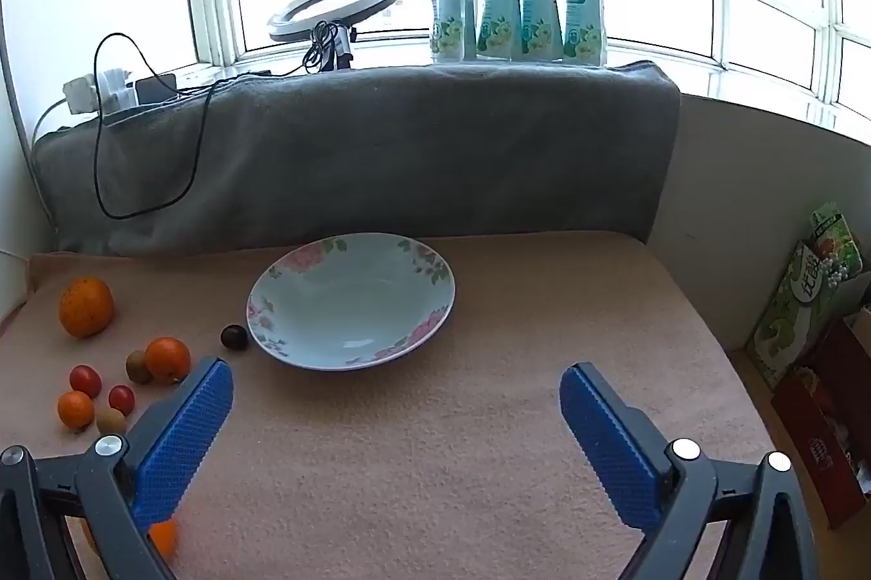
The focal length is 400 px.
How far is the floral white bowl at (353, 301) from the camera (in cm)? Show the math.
True size ≈ 17.7 cm
Edges: (246, 318), (454, 286)
Apparent size = sqrt((454 - 246)^2 + (318 - 286)^2) = 210 px
Distance = focal length * true size / apparent size = 400 * 17.7 / 210 = 33.7 cm
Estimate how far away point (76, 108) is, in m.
0.390
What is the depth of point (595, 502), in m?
0.179
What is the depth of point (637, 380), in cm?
25.1
